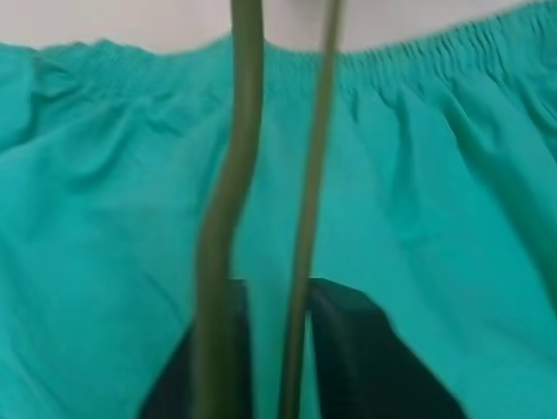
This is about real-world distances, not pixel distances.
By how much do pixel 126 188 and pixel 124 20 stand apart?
121 millimetres

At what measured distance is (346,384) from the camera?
0.070 metres

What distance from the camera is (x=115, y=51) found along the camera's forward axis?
214mm

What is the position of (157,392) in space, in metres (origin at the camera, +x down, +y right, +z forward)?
(0.027, -0.018, 0.072)

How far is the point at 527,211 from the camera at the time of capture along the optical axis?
17.5 cm

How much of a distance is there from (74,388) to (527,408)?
0.135 m

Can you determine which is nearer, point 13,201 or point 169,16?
point 13,201

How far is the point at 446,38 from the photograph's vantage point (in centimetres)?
20.7

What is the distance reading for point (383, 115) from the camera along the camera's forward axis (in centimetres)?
19.5

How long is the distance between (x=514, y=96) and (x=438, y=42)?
0.036 metres

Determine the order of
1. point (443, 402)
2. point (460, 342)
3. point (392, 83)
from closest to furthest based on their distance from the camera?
point (443, 402) → point (460, 342) → point (392, 83)

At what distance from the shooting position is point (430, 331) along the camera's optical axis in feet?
0.512

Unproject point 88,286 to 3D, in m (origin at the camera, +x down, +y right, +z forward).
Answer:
(0.027, -0.066, 0.170)

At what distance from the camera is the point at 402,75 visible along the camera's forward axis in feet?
0.667

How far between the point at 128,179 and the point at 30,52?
0.245ft

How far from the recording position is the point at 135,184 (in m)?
0.185

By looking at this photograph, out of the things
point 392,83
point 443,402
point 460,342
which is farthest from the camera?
point 392,83

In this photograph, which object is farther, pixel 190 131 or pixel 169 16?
pixel 169 16

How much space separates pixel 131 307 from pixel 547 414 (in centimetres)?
12.8

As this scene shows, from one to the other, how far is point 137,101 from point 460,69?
124 millimetres

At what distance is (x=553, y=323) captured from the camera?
0.536ft

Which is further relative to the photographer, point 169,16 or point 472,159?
point 169,16

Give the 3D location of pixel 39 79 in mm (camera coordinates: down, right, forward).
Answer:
(-53, -97, 203)
